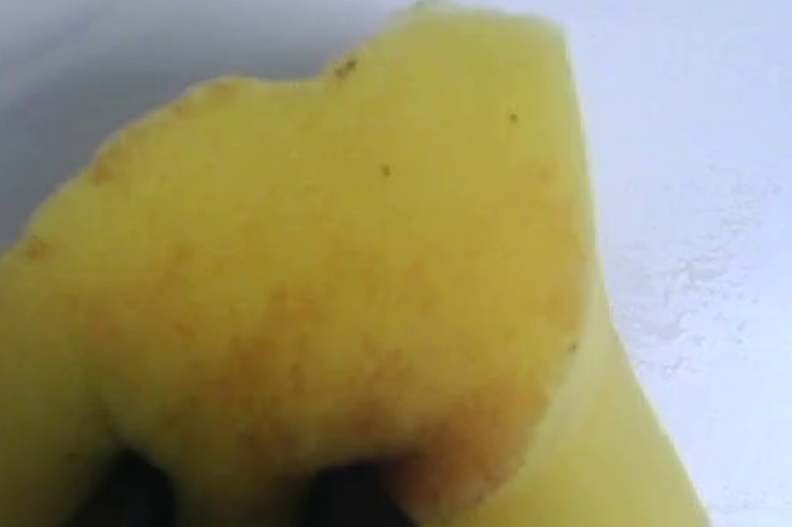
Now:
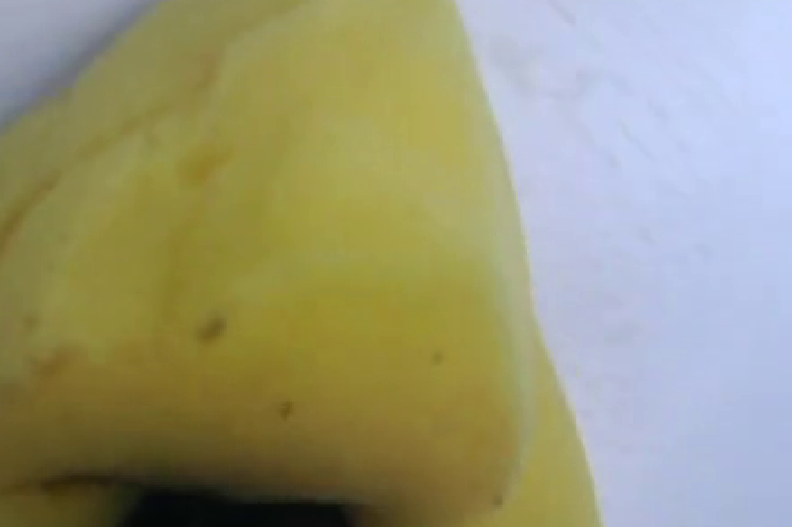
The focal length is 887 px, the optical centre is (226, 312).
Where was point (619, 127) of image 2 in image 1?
out of view
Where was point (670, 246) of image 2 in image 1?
out of view
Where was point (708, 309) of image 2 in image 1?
out of view
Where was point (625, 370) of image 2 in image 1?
out of view
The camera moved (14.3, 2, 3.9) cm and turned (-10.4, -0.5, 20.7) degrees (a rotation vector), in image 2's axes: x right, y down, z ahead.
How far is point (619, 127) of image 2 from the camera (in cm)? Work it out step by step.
Same point in image 1: out of view, so can't triangulate
Estimated depth ≈ 11.9 cm
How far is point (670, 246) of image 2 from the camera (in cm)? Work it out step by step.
Same point in image 1: out of view, so can't triangulate
Estimated depth ≈ 12.4 cm
